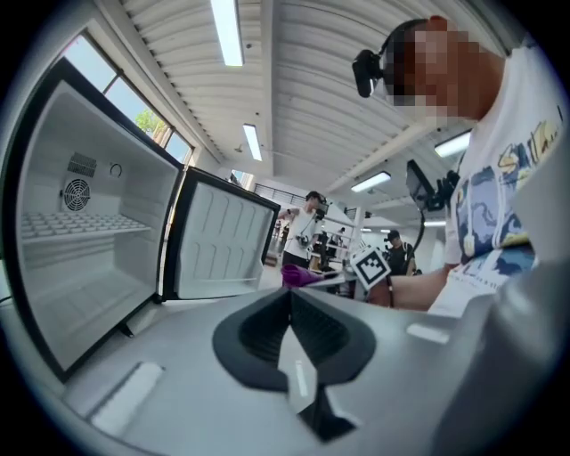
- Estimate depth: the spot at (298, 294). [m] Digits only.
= 0.094
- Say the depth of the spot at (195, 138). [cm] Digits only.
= 249.3
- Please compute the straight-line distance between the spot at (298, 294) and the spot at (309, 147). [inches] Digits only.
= 113.6
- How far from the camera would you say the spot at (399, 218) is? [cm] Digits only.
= 380.7
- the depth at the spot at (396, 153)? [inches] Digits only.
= 65.7
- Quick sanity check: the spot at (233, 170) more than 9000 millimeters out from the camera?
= no
